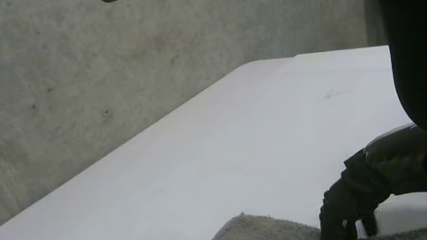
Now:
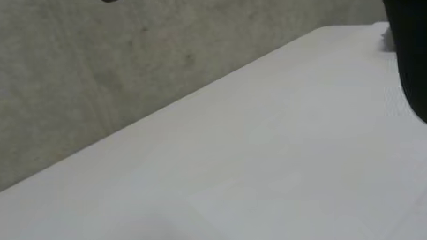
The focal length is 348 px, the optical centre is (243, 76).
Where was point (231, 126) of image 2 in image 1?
[151, 190]
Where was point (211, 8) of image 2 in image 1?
[127, 57]
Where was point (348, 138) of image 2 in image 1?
[270, 193]
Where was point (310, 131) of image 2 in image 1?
[233, 187]
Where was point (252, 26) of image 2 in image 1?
[175, 70]
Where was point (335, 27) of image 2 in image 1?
[260, 62]
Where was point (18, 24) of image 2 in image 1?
out of view
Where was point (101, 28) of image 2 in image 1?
out of view
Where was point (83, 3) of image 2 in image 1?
out of view
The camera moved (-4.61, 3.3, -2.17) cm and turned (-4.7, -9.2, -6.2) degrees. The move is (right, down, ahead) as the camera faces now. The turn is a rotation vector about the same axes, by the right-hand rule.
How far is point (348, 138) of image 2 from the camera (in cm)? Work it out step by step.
Same point in image 1: (270, 193)
Lens distortion: small
Without the rotation = (270, 193) rotated by (4.7, 9.2, 6.2) degrees = (315, 169)
Parallax in x = 315 - 348 = -33 px
Pixels from centre = 315 - 243 = 72 px
Depth = (focal length * move right - pixels from centre * move ahead) / parallax = (348 * (-4.61) - 72 * (-2.17)) / (-33) = (-1604.28 - (-156.24)) / (-33) = -1448.04 / (-33) = 43.9 cm
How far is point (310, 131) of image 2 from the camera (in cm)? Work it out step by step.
Same point in image 1: (233, 187)
Lens distortion: small
Without the rotation = (233, 187) rotated by (4.7, 9.2, 6.2) degrees = (278, 158)
Parallax in x = 278 - 310 = -32 px
Pixels from centre = 278 - 243 = 35 px
Depth = (focal length * move right - pixels from centre * move ahead) / parallax = (348 * (-4.61) - 35 * (-2.17)) / (-32) = (-1604.28 - (-75.95)) / (-32) = -1528.33 / (-32) = 47.8 cm
